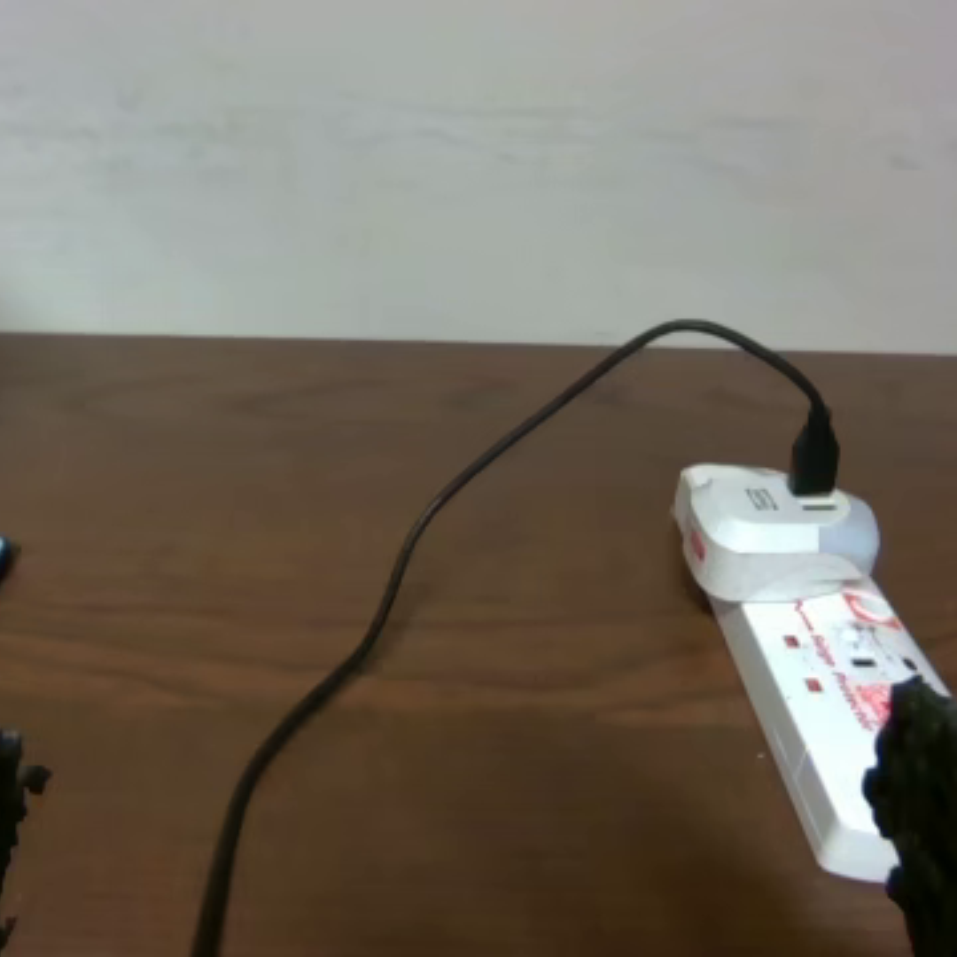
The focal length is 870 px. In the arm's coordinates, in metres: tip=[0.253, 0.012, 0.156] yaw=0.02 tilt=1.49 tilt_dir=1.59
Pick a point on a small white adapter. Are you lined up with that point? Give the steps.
Small white adapter: pixel (782, 548)
Where the gripper would land, going straight down: below the image
Offset right in the image ~ 0.141 m
Offset up in the image ~ 0.210 m
Image right, in the arm's axes = (cos(yaw), sin(yaw)) = (cos(0.02), sin(0.02)) = (1.000, 0.020)
Image up, in the arm's axes = (-sin(yaw), cos(yaw)) = (-0.020, 1.000)
Move = offset right * image right + offset up * image up = 0.141 * (1.000, 0.020) + 0.210 * (-0.020, 1.000) = (0.137, 0.213) m
Goal = tip + move = (0.253, 0.012) + (0.137, 0.213) = (0.390, 0.225) m
Distance to move = sqrt(0.137**2 + 0.213**2) = 0.253 m
Lined up (within 0.02 m)? 0.253 >= 0.02, so no
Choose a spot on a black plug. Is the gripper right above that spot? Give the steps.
Black plug: pixel (812, 479)
Where the gripper would land, going straight down: below the image
Offset right in the image ~ 0.157 m
Offset up in the image ~ 0.232 m
Image right, in the arm's axes = (cos(yaw), sin(yaw)) = (cos(0.02), sin(0.02)) = (1.000, 0.020)
Image up, in the arm's axes = (-sin(yaw), cos(yaw)) = (-0.020, 1.000)
Move = offset right * image right + offset up * image up = 0.157 * (1.000, 0.020) + 0.232 * (-0.020, 1.000) = (0.152, 0.235) m
Goal = tip + move = (0.253, 0.012) + (0.152, 0.235) = (0.405, 0.247) m
Distance to move = sqrt(0.152**2 + 0.235**2) = 0.280 m
Lined up (within 0.02 m)? 0.280 >= 0.02, so no
